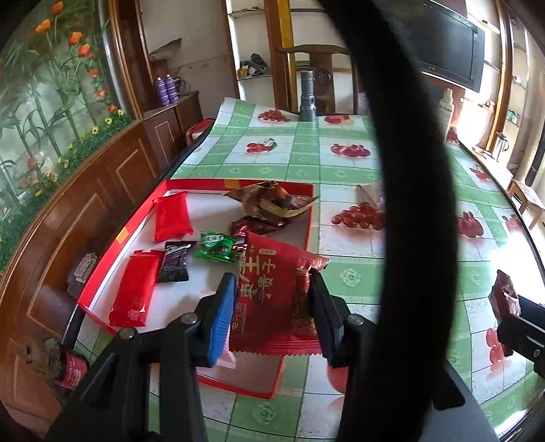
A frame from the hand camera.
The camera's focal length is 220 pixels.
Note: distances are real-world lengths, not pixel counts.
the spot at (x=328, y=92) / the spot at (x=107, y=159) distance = 119.0 centimetres
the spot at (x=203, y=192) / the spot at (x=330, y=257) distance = 22.2 centimetres
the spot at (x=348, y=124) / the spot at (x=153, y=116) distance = 117.7 centimetres
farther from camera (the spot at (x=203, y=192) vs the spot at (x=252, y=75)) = the spot at (x=252, y=75)
